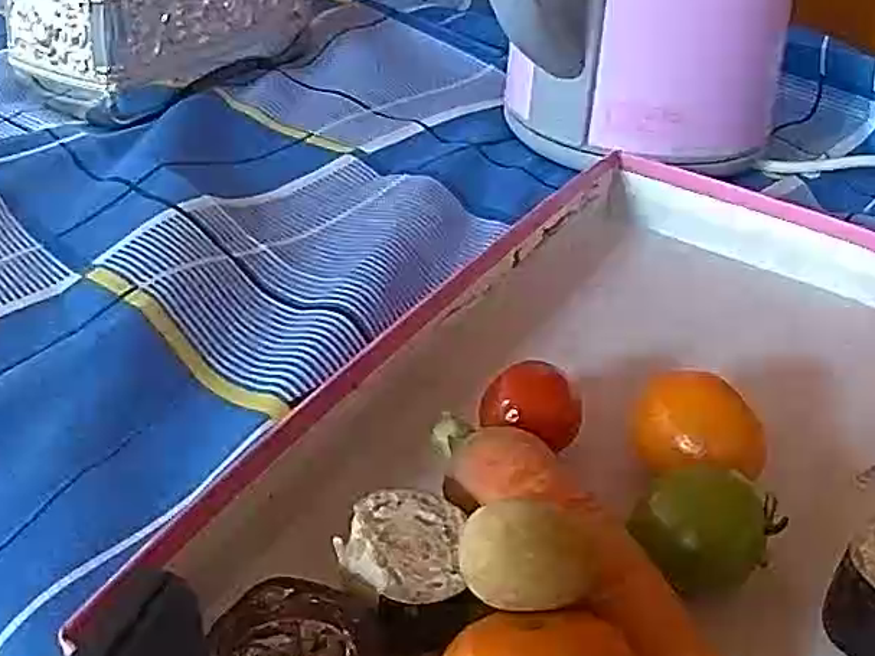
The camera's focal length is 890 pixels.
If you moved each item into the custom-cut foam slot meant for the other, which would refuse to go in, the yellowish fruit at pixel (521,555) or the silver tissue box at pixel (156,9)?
the silver tissue box
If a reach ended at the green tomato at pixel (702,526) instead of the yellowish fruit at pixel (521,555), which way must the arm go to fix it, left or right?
left
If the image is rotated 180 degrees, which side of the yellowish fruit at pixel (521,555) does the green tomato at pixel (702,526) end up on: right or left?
left
